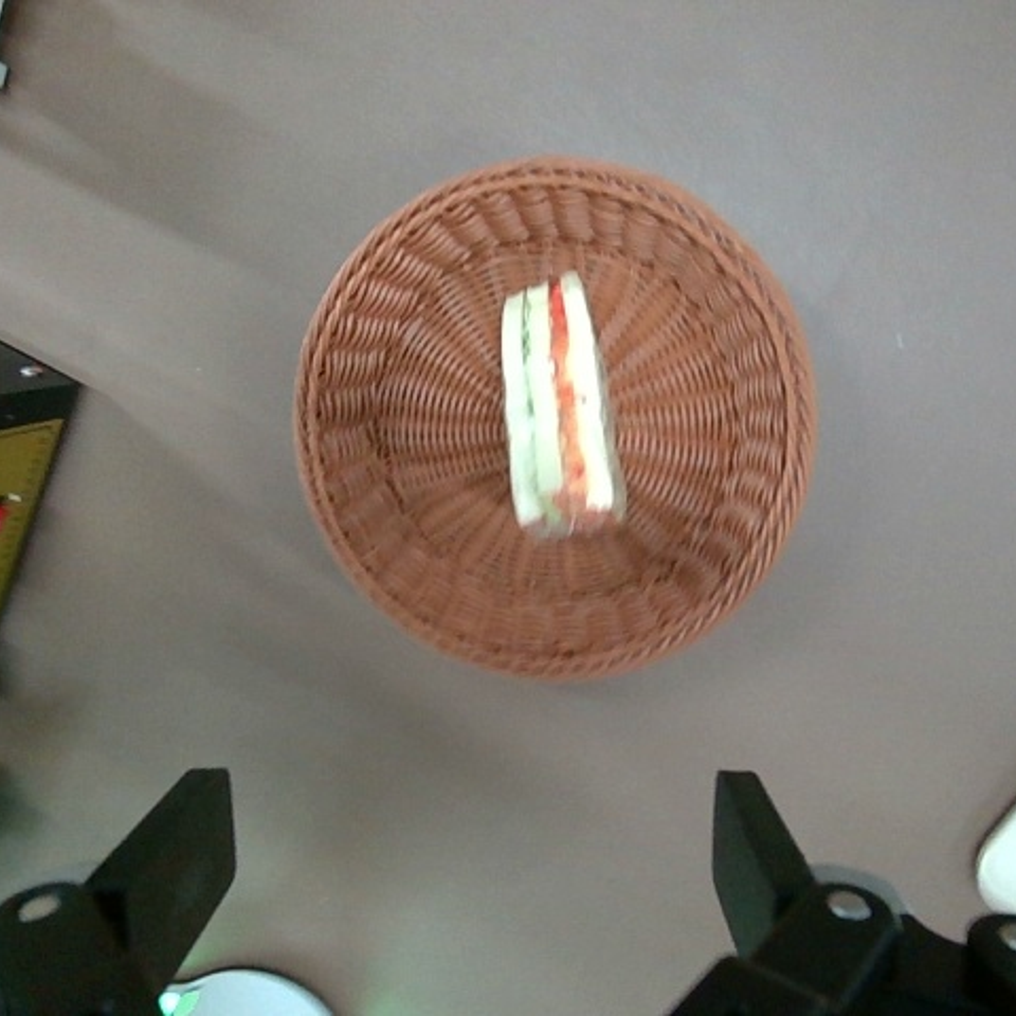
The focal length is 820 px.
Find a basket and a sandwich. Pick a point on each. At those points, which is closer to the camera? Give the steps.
Basket: at (388, 424), depth ≈ 51.1 cm
Sandwich: at (561, 403), depth ≈ 41.3 cm
Depths: 41.3 < 51.1
Closer to the camera: sandwich
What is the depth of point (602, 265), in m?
0.475
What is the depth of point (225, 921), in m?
0.633
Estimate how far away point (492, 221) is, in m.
0.455
